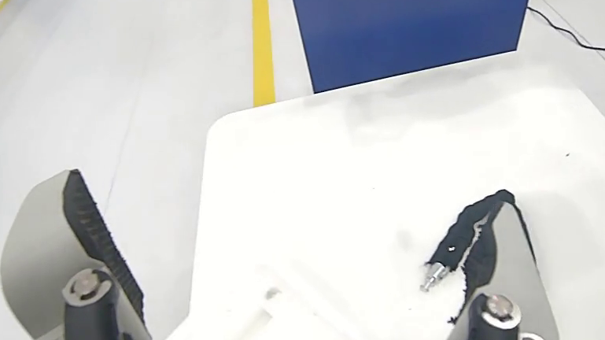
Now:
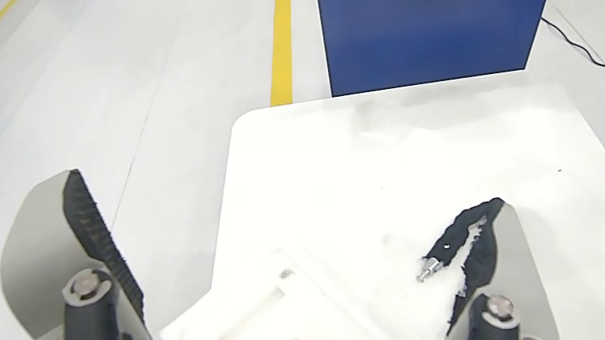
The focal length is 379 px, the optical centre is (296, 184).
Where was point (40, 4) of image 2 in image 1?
[14, 25]
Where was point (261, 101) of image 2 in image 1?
[243, 105]
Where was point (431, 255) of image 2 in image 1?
[435, 260]
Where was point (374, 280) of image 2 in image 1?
[372, 292]
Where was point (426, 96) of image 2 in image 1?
[415, 85]
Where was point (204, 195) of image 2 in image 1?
[191, 209]
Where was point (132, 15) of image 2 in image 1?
[108, 29]
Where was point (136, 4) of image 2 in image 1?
[112, 18]
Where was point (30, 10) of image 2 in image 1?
[4, 32]
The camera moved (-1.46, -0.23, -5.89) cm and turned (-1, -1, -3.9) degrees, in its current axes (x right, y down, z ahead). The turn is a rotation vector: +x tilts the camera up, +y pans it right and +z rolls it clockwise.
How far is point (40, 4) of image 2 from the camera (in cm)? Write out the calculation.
Match in image 1: (14, 25)
Lens distortion: too large to triangulate
Depth ~ 290.9 cm
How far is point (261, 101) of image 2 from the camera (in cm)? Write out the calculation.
Match in image 1: (243, 105)
Lens distortion: small
Corrected for the turn = (243, 105) rotated by (1, 1, 3.9) degrees = (255, 95)
Shift in x = 255 - 261 = -6 px, too small to triangulate
Depth ~ 169.4 cm
